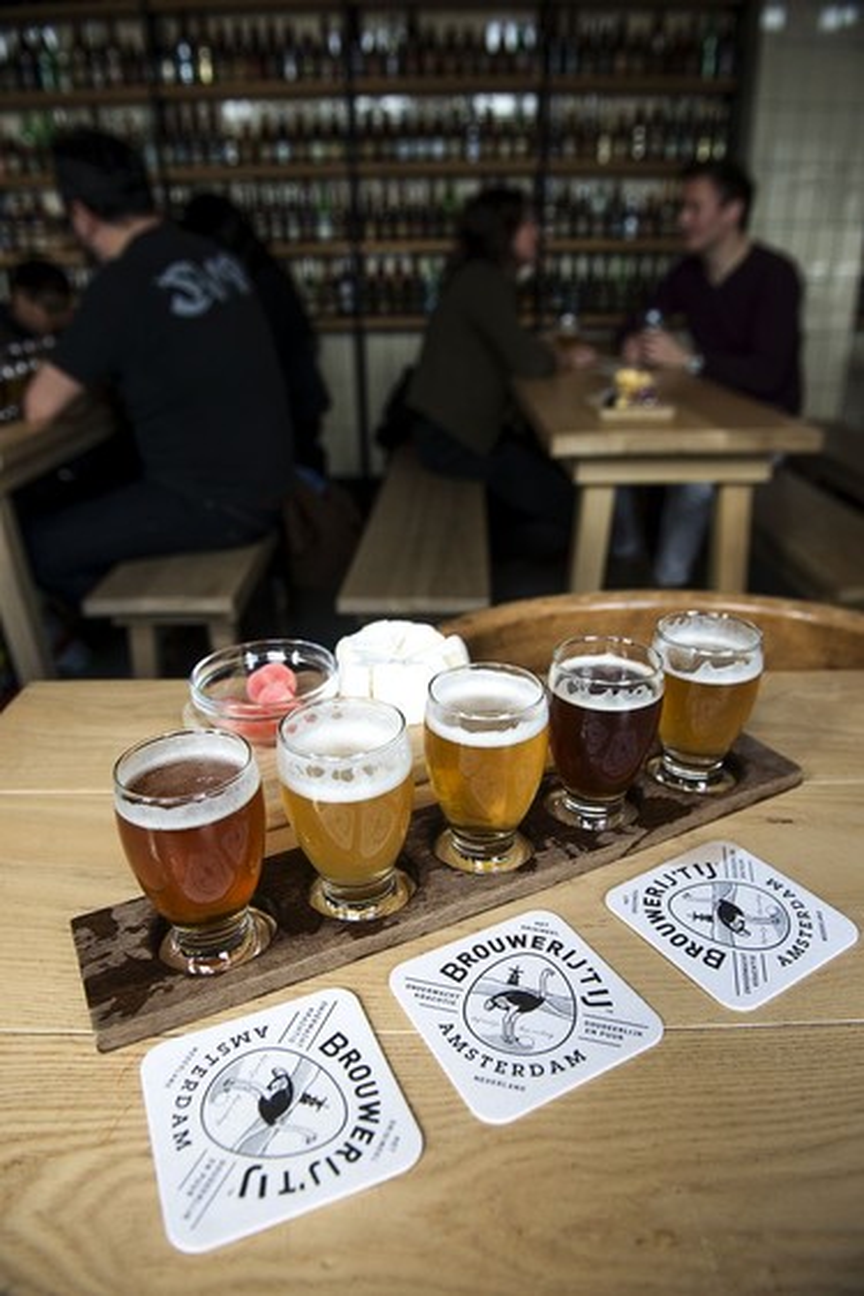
Give the depth of the wooden serving board located at (342,944) relative to the camera.
Answer:
54.1 cm
Could you estimate how far the beer glass located at (196,845) is from the camera?
Answer:
51.6 cm
Say whether the beer coaster located at (273,1119) sits closer to the lens than the glass bowl does.
Answer:
yes
Pixel (853,1015) or pixel (625,711), which one's closer?
Answer:
pixel (853,1015)
